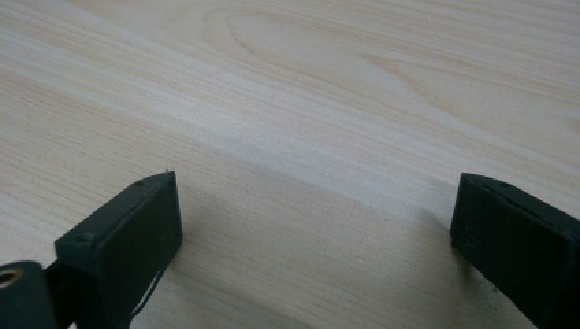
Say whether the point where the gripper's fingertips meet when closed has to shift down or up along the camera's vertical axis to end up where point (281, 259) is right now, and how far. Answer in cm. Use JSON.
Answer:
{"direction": "down", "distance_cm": 2.4}

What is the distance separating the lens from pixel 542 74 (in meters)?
0.131

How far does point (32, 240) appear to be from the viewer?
0.098 metres

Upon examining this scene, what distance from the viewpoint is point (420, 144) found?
0.115 metres

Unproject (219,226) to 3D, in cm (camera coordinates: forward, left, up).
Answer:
(10.0, 2.3, -2.1)

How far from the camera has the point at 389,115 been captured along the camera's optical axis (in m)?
0.121

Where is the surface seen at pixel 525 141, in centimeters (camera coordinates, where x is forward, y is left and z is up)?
(11.5, -9.2, 0.9)

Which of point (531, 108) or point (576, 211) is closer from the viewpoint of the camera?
point (576, 211)

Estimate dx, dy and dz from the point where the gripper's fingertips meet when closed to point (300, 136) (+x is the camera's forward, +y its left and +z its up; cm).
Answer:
(0.4, 0.5, 1.7)

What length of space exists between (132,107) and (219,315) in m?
0.090

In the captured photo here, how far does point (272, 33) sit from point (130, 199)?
110 millimetres

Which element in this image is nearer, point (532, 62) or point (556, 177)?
point (556, 177)

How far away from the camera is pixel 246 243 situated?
98mm

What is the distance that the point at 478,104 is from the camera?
0.124 meters

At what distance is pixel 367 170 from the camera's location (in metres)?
0.110

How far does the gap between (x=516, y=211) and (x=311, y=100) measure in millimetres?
81

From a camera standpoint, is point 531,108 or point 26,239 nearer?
point 26,239

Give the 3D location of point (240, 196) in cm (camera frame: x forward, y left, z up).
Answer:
(10.5, 1.7, -1.1)

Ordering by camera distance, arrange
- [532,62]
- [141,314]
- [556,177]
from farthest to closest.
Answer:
[532,62] > [556,177] > [141,314]

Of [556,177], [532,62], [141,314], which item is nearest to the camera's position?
[141,314]

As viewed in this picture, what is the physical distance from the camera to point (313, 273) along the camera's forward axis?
9.3cm

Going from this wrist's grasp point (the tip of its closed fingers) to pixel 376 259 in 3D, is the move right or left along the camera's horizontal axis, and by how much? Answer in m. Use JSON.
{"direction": "right", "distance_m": 0.019}

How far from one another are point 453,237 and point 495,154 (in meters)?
0.041

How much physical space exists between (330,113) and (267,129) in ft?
0.087

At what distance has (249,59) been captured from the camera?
5.36 inches

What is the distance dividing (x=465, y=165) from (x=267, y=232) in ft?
0.254

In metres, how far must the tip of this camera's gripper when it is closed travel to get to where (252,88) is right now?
0.049
